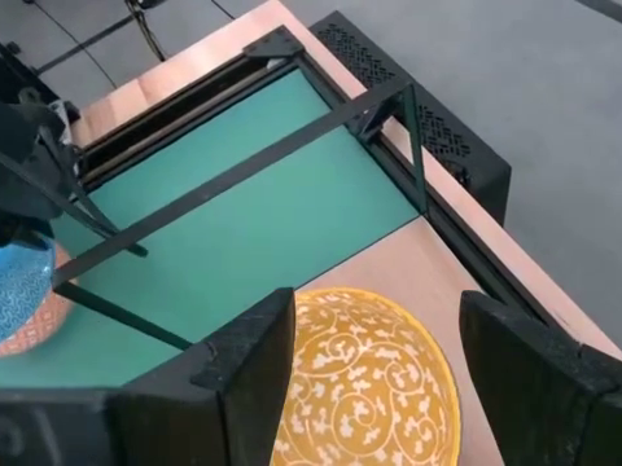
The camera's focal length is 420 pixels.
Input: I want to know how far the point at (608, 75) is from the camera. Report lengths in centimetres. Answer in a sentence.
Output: Looking through the camera, the point at (608, 75) is about 133.5cm away.
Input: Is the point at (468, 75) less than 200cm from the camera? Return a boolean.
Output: true
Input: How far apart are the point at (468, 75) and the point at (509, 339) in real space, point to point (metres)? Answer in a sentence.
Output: The vector from the point at (468, 75) to the point at (509, 339) has a length of 1.642m.
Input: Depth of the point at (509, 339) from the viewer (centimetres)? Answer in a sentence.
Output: Measured from the camera, the point at (509, 339) is 7.6cm away.
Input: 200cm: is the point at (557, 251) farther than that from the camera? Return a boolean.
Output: false
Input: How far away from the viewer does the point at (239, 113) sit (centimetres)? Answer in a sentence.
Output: From where the picture was taken, the point at (239, 113) is about 49.3cm away.
